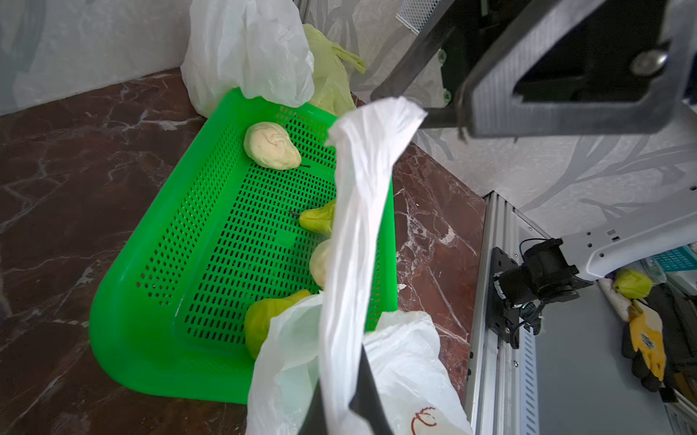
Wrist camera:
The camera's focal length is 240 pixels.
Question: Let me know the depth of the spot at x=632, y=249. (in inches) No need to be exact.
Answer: Somewhere near 13 in.

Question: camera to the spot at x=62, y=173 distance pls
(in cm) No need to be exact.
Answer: Maybe 30 cm.

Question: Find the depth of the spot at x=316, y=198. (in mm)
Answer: About 434 mm.

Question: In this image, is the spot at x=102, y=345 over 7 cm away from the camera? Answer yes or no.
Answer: yes

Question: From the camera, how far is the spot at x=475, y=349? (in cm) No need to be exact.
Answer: Estimated at 42 cm.

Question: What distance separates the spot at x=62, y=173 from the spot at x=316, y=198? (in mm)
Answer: Around 324 mm, point to point.

